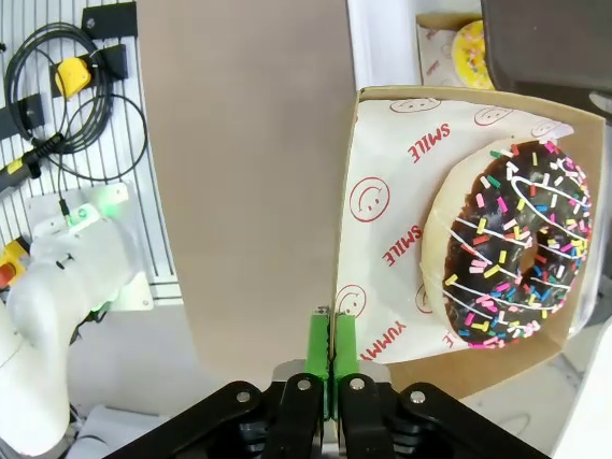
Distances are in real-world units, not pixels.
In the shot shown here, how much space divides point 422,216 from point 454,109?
4.6 centimetres

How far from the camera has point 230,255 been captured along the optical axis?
0.503m

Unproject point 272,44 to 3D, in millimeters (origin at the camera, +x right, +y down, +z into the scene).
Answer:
(-39, -214, 417)

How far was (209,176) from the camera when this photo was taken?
468 millimetres

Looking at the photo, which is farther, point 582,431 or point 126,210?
point 582,431

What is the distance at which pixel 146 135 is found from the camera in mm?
589

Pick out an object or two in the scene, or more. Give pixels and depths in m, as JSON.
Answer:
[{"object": "chocolate sprinkle donut", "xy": [512, 245], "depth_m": 0.134}]

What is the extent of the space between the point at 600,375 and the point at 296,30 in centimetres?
89.5

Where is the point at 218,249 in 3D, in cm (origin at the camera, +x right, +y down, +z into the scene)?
(-11.3, 2.6, 49.9)

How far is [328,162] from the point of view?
0.464m

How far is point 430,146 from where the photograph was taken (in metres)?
0.147

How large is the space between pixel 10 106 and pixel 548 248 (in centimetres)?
77.9

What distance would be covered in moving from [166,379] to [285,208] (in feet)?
5.235

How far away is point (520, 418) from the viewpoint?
72.75 inches

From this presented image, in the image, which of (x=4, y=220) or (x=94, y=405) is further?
(x=94, y=405)

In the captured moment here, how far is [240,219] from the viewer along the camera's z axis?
19.16 inches

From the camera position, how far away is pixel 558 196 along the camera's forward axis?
135 mm

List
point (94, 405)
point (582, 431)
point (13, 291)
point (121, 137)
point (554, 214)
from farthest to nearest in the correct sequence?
point (94, 405) → point (582, 431) → point (121, 137) → point (13, 291) → point (554, 214)
